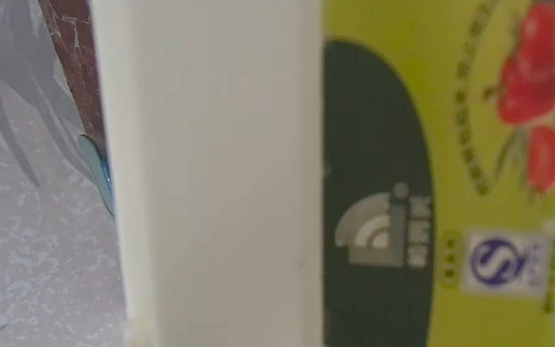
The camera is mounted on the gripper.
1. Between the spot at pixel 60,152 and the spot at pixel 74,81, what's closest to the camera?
The spot at pixel 74,81 sits closer.
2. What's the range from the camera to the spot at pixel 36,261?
I'd estimate 58.4 centimeters.
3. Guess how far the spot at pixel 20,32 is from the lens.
That's 55.0 centimeters.
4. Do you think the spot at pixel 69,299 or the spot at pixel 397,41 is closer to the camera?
The spot at pixel 397,41 sits closer.
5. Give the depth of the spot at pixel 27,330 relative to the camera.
About 58.6 centimeters.
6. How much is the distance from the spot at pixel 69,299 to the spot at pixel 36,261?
Approximately 6.0 centimeters.
